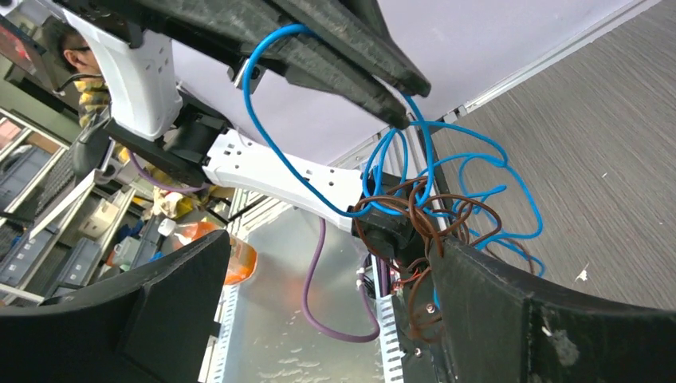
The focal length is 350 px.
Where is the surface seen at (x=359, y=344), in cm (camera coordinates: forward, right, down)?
(46.7, 3.6, 20.1)

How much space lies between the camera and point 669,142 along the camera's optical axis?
35.6cm

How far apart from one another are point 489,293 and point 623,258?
0.34 meters

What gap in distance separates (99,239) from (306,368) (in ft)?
12.16

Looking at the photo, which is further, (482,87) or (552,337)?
(482,87)

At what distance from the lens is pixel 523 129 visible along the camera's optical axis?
486 millimetres

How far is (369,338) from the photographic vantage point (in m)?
0.45

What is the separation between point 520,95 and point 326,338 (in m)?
0.47

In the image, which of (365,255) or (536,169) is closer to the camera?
(536,169)

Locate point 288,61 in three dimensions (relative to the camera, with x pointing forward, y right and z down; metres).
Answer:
(0.090, -0.012, -0.035)

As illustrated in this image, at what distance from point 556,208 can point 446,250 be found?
1.128 feet

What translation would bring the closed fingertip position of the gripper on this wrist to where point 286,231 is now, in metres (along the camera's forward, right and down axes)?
(0.592, -0.098, 0.059)

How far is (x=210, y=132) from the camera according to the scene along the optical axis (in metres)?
0.43

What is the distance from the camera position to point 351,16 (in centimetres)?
8.3

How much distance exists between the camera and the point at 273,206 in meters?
0.84

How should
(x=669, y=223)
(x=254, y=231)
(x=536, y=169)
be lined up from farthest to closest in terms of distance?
(x=254, y=231), (x=536, y=169), (x=669, y=223)

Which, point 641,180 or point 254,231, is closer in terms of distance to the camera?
point 641,180

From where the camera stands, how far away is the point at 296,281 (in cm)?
62.7

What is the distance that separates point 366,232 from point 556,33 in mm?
494

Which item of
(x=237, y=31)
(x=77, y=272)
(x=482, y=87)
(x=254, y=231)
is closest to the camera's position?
(x=237, y=31)

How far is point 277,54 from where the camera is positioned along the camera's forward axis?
0.09m

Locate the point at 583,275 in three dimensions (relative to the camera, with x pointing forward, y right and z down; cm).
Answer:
(34.1, 25.0, 8.0)

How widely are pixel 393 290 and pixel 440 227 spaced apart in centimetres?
11.1

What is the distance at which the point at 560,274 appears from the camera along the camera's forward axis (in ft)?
1.16

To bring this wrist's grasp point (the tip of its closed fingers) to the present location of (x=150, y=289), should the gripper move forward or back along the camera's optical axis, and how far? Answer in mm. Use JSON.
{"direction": "back", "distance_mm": 63}

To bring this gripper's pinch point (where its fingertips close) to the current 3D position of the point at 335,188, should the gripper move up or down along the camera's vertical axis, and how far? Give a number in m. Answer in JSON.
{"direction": "up", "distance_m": 0.026}

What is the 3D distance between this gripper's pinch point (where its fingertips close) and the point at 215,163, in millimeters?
303
